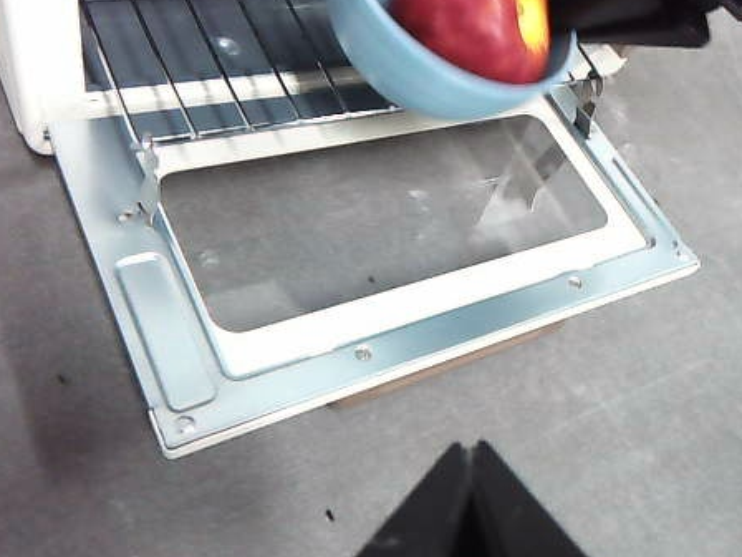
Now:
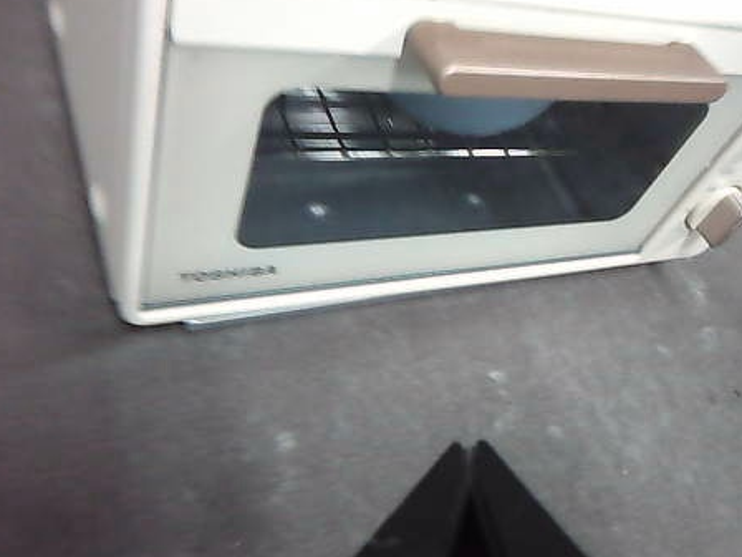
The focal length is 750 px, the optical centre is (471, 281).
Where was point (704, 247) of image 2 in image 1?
[624, 64]
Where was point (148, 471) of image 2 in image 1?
[78, 287]
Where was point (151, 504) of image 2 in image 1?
[85, 314]
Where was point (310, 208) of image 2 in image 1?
[213, 39]
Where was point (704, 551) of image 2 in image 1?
[621, 334]
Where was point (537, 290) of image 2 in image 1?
hidden
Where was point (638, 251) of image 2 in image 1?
hidden
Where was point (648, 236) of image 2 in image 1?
hidden
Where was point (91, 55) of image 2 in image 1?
out of view
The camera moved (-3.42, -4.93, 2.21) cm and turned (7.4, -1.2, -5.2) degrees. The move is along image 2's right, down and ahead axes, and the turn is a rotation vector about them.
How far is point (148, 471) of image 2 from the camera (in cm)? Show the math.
Match in image 1: (78, 287)
Lens distortion: small
With the camera's turn undone = (78, 287) rotated by (-7.4, 1.2, 5.2) degrees = (92, 349)
Disparity in y = 349 − 471 = -122 px
Pixels from centre = 349 − 281 = 68 px
Depth = (focal length × move down − pixels from centre × move ahead) / disparity = (750 × (-4.93) − 68 × 2.21) / (-122) = (-3697.5 − 150.28) / (-122) = -3847.78 / (-122) = 31.5 cm
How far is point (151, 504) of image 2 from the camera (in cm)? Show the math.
Match in image 1: (85, 314)
Lens distortion: small
With the camera's turn undone = (85, 314) rotated by (-7.4, 1.2, 5.2) degrees = (95, 376)
Disparity in y = 376 − 504 = -128 px
Pixels from centre = 376 − 281 = 95 px
Depth = (focal length × move down − pixels from centre × move ahead) / disparity = (750 × (-4.93) − 95 × 2.21) / (-128) = (-3697.5 − 209.95) / (-128) = -3907.45 / (-128) = 30.5 cm
